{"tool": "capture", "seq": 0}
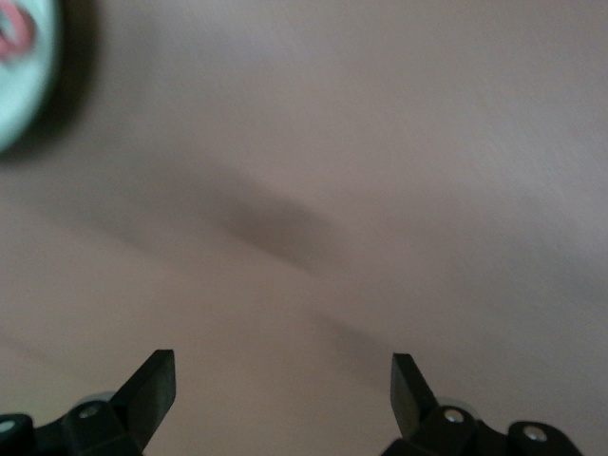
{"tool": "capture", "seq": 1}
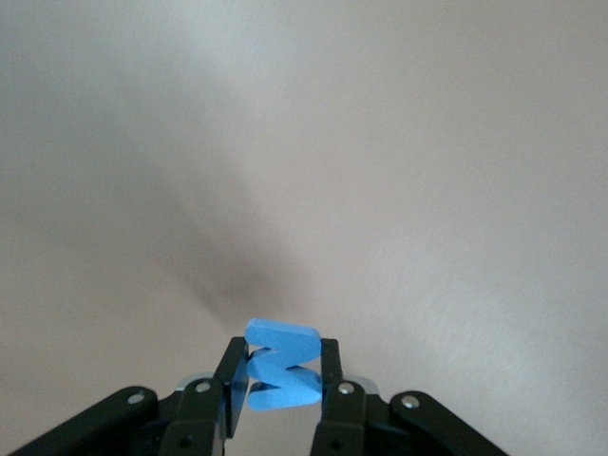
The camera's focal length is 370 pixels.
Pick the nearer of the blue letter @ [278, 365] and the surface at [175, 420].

The surface at [175, 420].

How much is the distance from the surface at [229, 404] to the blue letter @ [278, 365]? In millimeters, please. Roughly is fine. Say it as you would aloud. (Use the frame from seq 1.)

Twenty-six millimetres.

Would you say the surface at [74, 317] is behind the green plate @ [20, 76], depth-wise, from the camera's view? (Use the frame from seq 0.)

Yes.

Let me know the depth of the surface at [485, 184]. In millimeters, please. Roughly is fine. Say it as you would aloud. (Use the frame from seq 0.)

Two hundred seventeen millimetres.

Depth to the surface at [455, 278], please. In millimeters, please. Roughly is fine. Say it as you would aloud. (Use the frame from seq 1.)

Two hundred seventeen millimetres.

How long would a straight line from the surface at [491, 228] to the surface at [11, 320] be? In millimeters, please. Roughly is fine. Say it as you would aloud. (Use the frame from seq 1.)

Two hundred eighty-four millimetres.

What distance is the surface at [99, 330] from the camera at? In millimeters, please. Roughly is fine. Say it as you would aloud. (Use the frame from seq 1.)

Two hundred twelve millimetres.

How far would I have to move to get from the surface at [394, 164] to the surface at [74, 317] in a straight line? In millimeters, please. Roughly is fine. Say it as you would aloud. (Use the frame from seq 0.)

Two hundred sixty-seven millimetres.

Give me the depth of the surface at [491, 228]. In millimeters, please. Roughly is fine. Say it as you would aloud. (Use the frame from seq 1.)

Two hundred sixteen millimetres.

